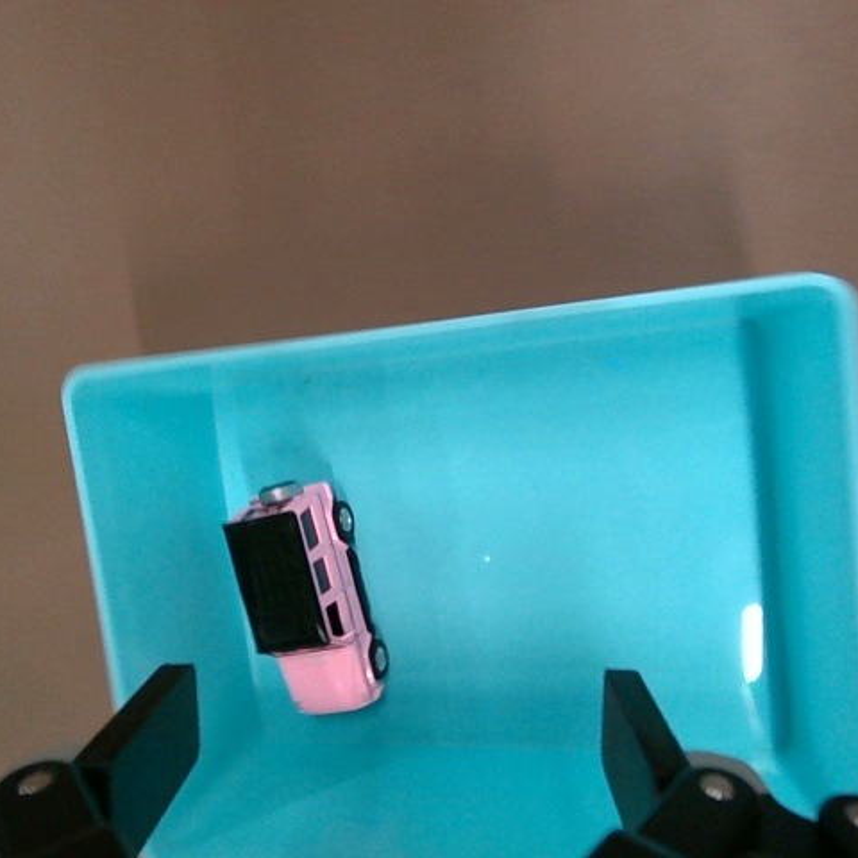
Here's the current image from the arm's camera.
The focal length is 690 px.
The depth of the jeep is 34.6 cm.
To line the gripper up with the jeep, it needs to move 5.8 cm left.
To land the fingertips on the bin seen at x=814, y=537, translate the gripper 16.5 cm right, 0.1 cm up and 12.6 cm forward.
